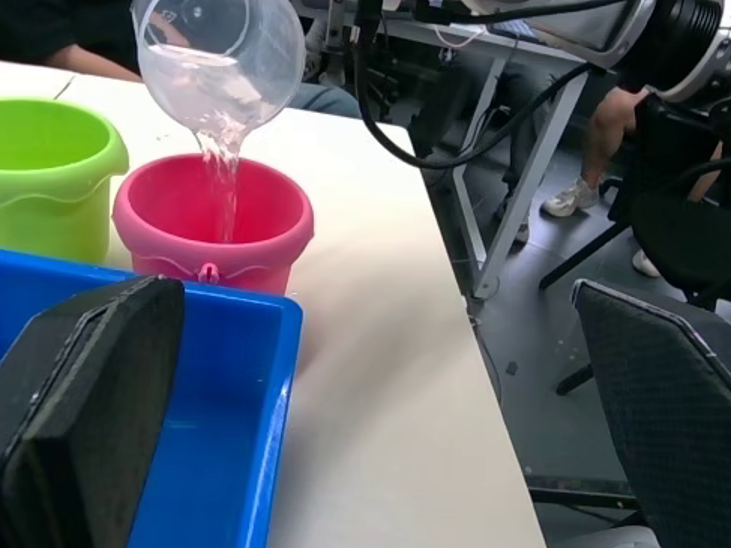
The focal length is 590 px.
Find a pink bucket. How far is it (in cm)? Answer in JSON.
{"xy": [162, 215], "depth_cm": 34.3}
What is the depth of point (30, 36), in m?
0.867
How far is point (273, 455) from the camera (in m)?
0.212
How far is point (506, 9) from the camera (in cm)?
30.7
